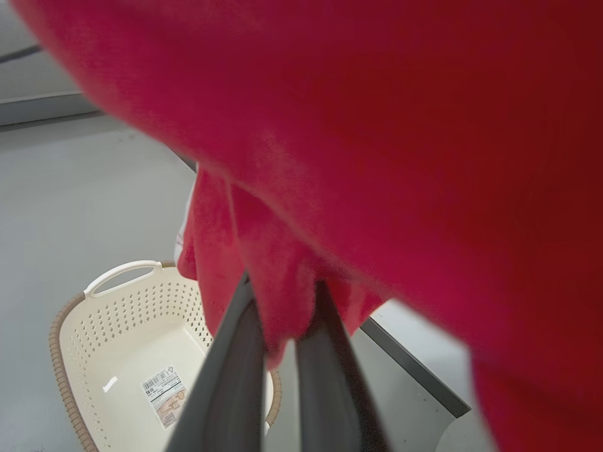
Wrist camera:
From the viewpoint of this photo, the label near [164, 389] is 47.8 cm away.
Of the pair the spot at pixel [25, 68] and the spot at pixel [46, 289], the one farther out is the spot at pixel [25, 68].
Between the spot at pixel [50, 167] and the spot at pixel [173, 348], the one more in the foreground is the spot at pixel [173, 348].
